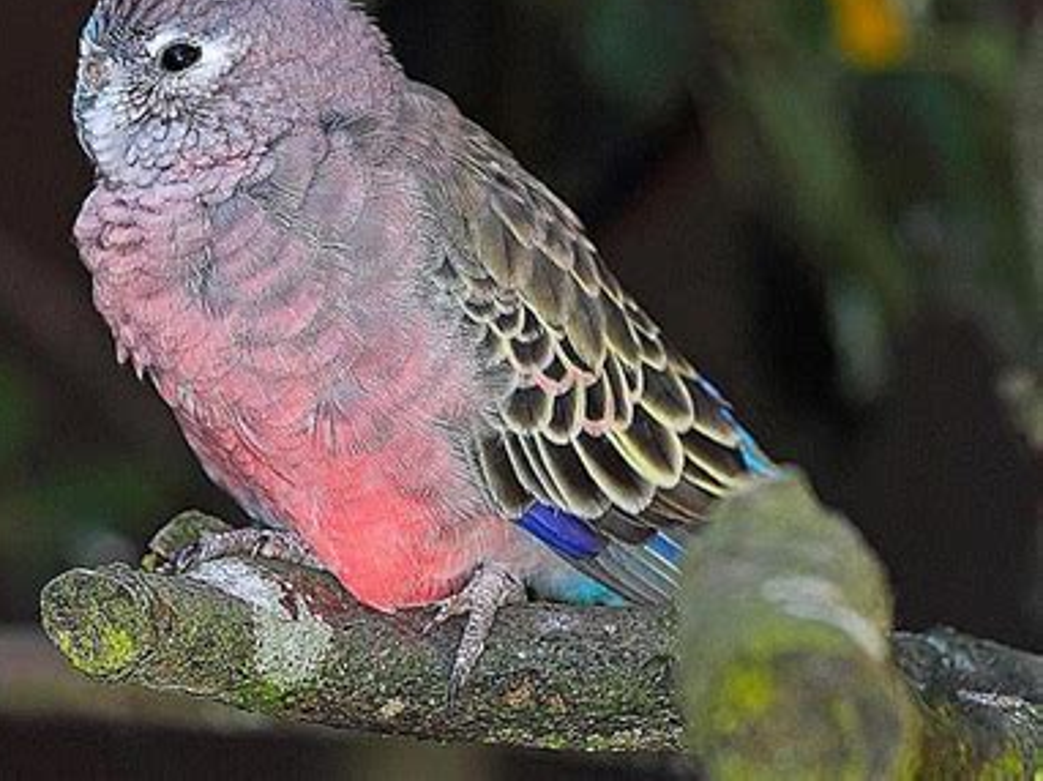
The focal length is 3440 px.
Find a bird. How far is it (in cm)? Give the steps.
Position in the image: (375, 312)
Opposite edges: (96, 6), (653, 602)
Apparent size = sqrt((653 - 96)**2 + (602 - 6)**2) = 816 px
Physical size ~ 11.2 cm
Depth = focal length * physical size / apparent size = 3440 * 11.2 / 816 = 47.2 cm
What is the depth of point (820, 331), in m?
0.630
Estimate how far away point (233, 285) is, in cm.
45.9
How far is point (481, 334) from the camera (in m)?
0.471
